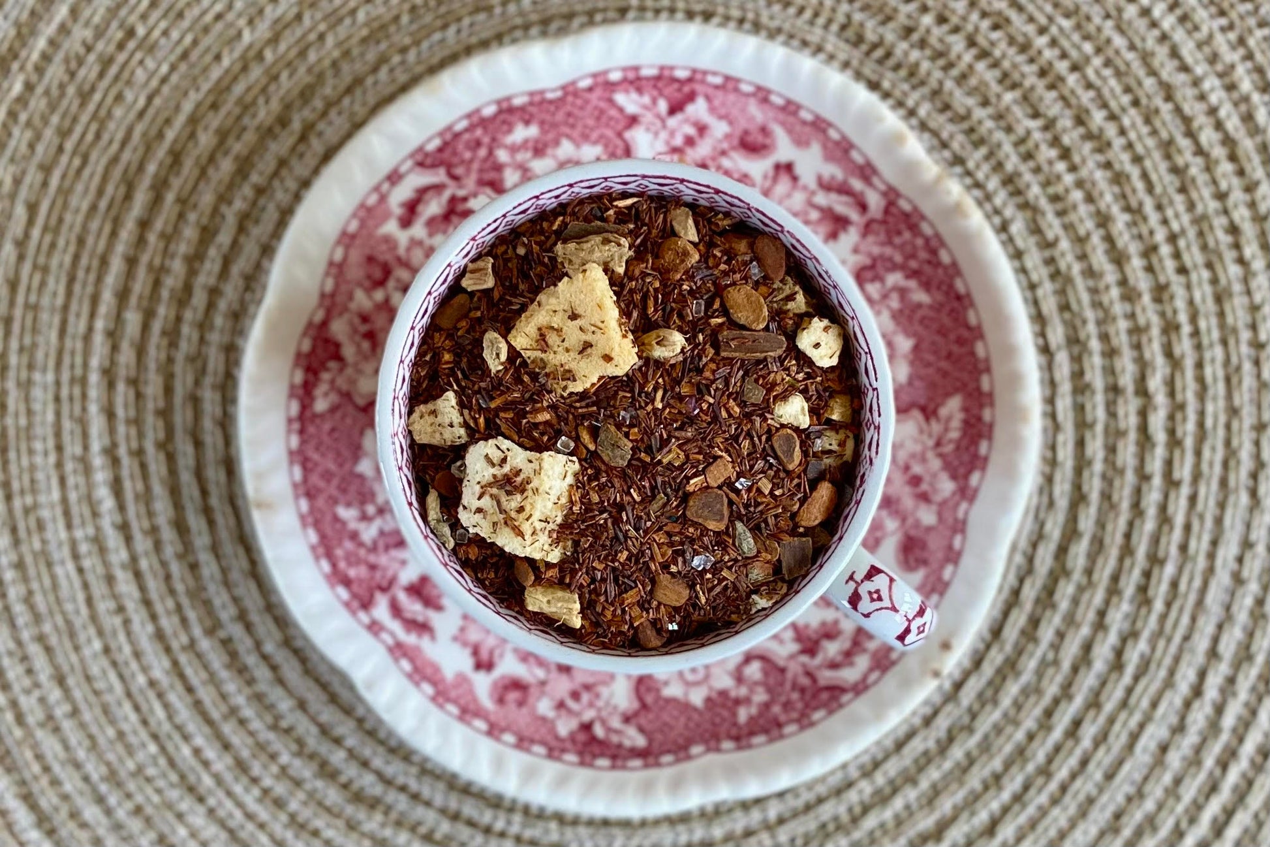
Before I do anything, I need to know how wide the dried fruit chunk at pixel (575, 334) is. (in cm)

~2.0 cm

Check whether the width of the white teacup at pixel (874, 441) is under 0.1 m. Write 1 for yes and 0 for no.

1

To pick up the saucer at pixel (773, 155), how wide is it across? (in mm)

~148 mm

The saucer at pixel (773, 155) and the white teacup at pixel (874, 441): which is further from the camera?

the saucer

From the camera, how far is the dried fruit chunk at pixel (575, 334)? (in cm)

~23.1 cm

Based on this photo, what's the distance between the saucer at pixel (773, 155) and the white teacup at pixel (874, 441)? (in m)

~0.069 m

